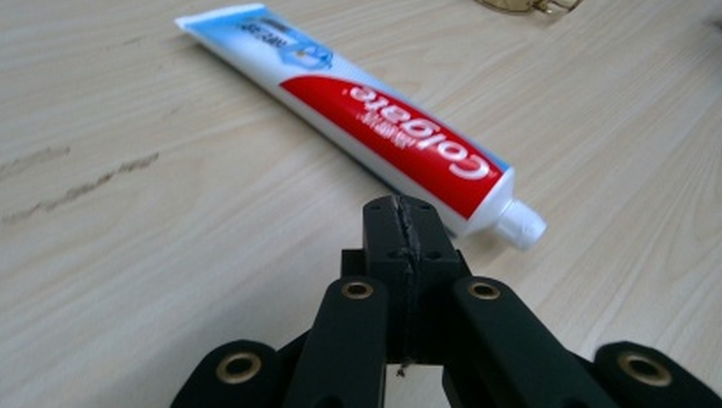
Find the depth of the tube at [377, 104]. In cm, please. Leave out the unit.
17.7
The spot at [147, 62] is how far from the tube at [377, 104] in cm? Leave out the unit.
12.8
If I'm looking through this camera, how far away is the spot at [152, 136] in cm? Leave out the unit.
17.8
Find the distance between the spot at [101, 370] and the spot at [152, 136]. In cm, please. Leave out the unit.
10.1
